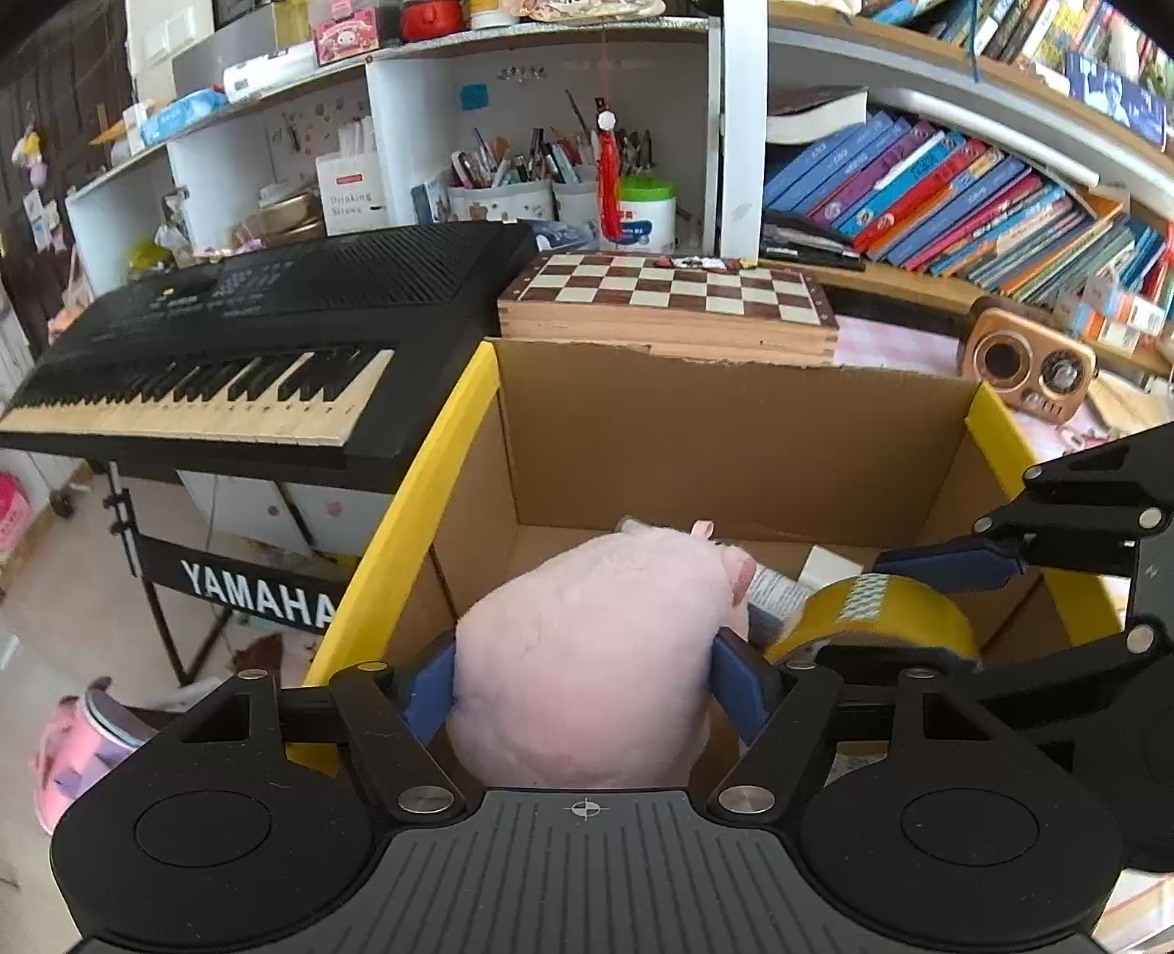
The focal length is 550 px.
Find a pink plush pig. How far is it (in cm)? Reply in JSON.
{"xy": [595, 646], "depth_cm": 12.3}
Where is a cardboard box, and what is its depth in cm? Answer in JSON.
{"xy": [734, 441], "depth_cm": 24.9}
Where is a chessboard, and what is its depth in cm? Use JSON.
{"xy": [661, 294], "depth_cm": 43.7}
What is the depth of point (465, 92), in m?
0.65
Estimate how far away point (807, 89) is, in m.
0.52
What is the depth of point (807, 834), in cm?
5.1
